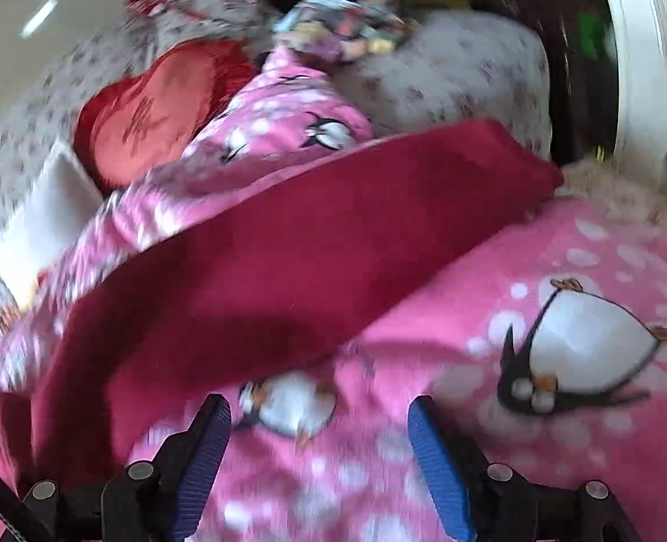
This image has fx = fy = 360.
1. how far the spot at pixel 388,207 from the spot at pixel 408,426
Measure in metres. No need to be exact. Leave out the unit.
0.10
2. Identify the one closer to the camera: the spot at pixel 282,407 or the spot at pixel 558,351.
spot at pixel 558,351
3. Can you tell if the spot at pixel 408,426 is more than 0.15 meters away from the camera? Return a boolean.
false
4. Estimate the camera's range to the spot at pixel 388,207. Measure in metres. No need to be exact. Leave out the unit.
0.16
